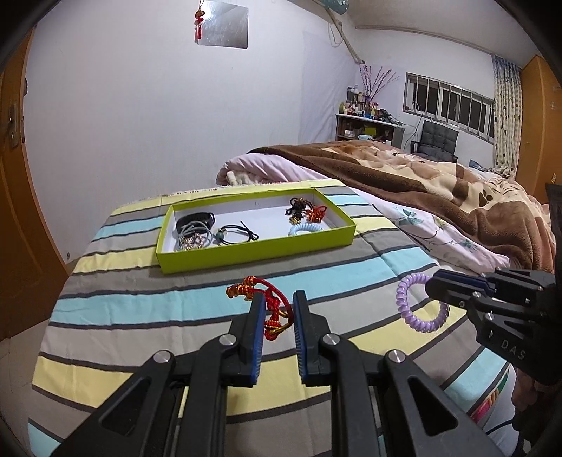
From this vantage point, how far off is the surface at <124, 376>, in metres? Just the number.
0.135
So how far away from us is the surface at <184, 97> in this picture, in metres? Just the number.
0.998
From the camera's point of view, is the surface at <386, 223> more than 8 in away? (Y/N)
Y
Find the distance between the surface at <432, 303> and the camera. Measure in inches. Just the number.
8.4
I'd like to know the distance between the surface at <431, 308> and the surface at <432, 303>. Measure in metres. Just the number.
0.007
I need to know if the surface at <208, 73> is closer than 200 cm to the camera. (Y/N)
Y
